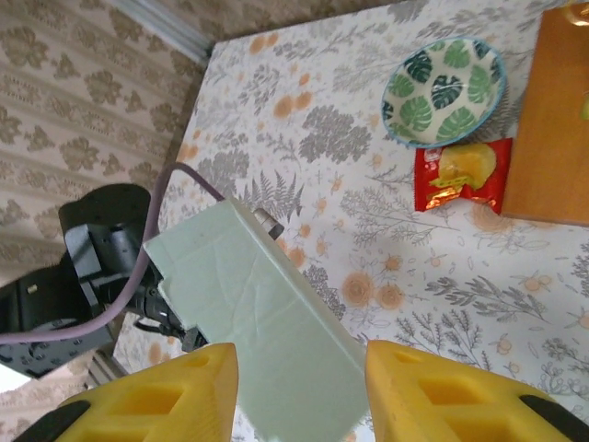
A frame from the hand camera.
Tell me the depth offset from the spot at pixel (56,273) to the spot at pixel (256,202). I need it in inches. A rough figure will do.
The offset in depth of the spot at pixel (256,202) relative to the spot at pixel (56,273) is 10 in.
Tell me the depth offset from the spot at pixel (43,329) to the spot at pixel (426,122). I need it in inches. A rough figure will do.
The offset in depth of the spot at pixel (426,122) relative to the spot at pixel (43,329) is 5 in.
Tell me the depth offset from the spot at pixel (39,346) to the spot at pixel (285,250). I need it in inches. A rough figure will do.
The offset in depth of the spot at pixel (285,250) relative to the spot at pixel (39,346) is 9 in.
